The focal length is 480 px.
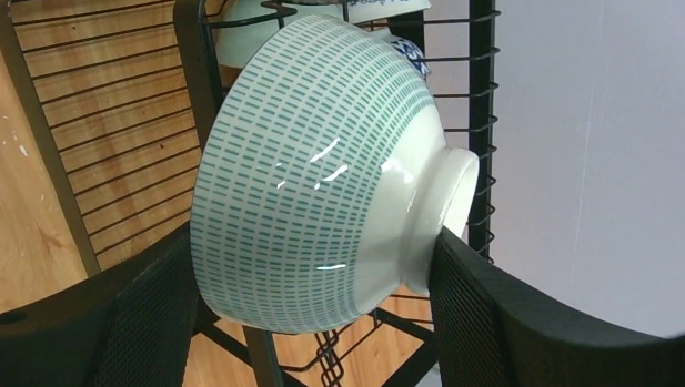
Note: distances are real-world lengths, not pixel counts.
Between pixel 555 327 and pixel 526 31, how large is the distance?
0.562m

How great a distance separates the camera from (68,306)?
0.082 meters

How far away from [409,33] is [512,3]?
149 millimetres

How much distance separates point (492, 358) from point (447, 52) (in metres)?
0.609

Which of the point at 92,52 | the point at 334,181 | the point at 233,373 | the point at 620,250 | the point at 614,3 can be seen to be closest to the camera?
the point at 334,181

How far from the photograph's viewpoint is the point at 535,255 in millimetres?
688

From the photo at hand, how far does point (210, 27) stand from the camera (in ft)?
0.532

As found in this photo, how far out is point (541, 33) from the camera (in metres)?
0.548

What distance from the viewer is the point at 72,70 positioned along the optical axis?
1.134 feet

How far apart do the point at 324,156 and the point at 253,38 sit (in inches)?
10.52

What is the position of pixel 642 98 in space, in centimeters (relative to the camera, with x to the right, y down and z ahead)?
(32.2, -10.3, 50.9)

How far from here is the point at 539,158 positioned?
0.619 metres

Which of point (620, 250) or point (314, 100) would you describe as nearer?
point (314, 100)

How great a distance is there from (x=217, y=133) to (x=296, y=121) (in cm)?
2.0

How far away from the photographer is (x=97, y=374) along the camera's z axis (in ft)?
0.263

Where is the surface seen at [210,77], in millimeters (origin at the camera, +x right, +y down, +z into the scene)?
(-47, -41, 166)

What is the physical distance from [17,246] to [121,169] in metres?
0.094

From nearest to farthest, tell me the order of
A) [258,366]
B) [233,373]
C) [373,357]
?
[258,366]
[233,373]
[373,357]

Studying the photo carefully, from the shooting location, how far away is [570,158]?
59.2cm

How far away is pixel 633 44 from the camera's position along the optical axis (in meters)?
0.492

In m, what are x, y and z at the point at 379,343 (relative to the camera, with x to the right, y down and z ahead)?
(0.059, 0.240, 0.782)

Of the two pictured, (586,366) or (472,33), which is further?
(472,33)

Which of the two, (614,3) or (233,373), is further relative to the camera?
(233,373)
